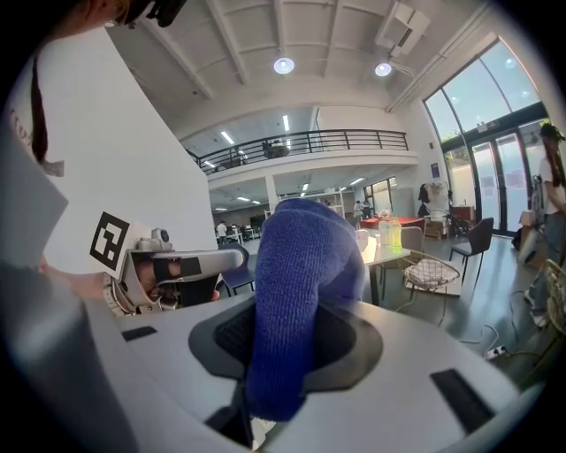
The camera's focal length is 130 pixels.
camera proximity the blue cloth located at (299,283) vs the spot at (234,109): the blue cloth located at (299,283)
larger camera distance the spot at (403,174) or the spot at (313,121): the spot at (313,121)
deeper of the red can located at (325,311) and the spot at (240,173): not in view
